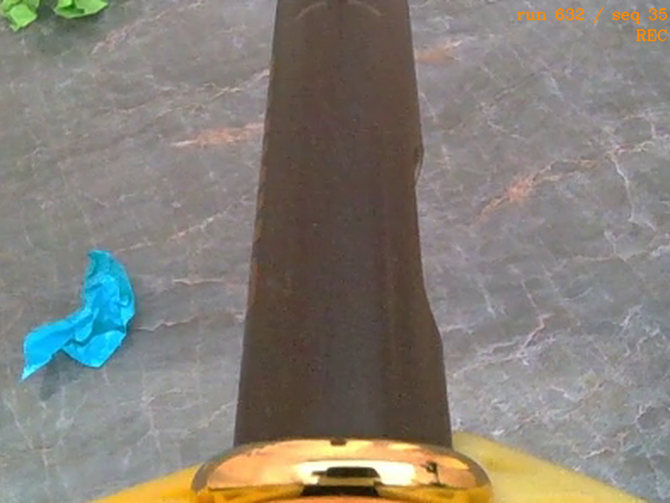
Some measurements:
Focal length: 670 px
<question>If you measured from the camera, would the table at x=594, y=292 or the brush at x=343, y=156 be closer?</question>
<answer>the brush</answer>
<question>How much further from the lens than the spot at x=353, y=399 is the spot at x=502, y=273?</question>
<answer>approx. 0.270 metres</answer>
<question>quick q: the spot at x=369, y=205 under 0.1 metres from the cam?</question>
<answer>yes</answer>
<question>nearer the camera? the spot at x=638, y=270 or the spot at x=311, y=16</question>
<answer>the spot at x=311, y=16</answer>
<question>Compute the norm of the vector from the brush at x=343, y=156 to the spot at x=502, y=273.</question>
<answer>approx. 0.270 metres</answer>
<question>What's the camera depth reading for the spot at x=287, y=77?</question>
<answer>approx. 0.090 metres</answer>
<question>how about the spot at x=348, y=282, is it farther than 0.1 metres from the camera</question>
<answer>no</answer>
